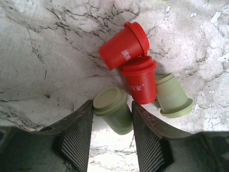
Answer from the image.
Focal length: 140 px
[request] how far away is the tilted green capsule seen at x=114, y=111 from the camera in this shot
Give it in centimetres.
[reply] approx. 12.5 cm
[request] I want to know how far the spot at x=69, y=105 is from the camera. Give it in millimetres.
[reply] approx. 148 mm
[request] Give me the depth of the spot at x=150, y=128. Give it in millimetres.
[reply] approx. 76 mm
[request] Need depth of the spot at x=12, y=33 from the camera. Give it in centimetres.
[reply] approx. 12.8 cm
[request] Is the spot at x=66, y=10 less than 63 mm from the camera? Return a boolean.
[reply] false
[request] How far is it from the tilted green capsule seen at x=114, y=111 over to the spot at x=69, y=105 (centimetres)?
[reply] approx. 5.3 cm
